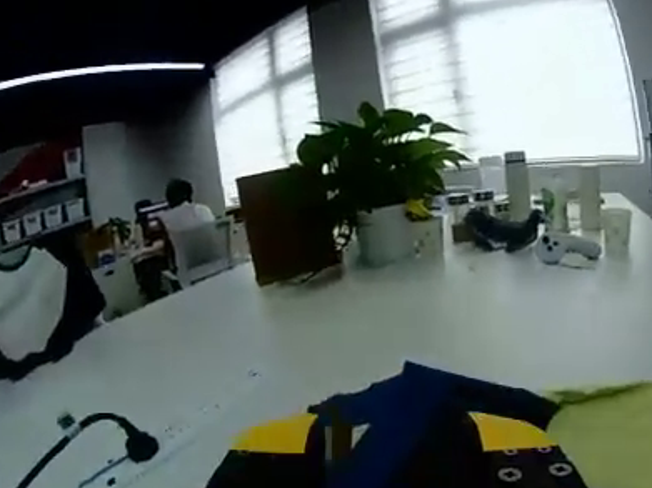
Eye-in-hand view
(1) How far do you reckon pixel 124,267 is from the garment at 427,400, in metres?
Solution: 2.75 m
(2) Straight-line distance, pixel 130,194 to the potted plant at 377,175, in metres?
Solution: 4.74 m
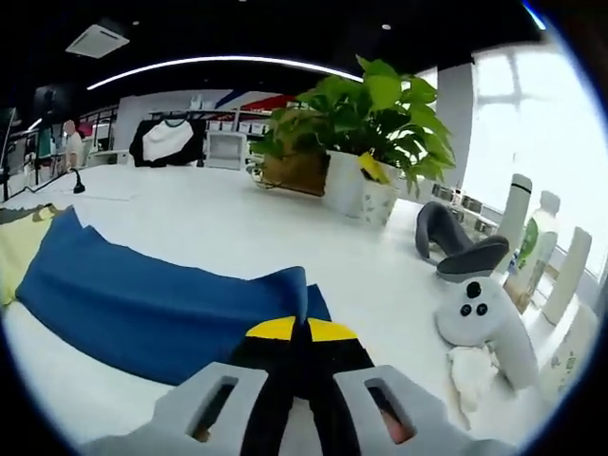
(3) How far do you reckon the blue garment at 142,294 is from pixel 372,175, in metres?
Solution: 0.38 m
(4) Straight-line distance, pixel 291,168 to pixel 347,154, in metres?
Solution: 0.24 m
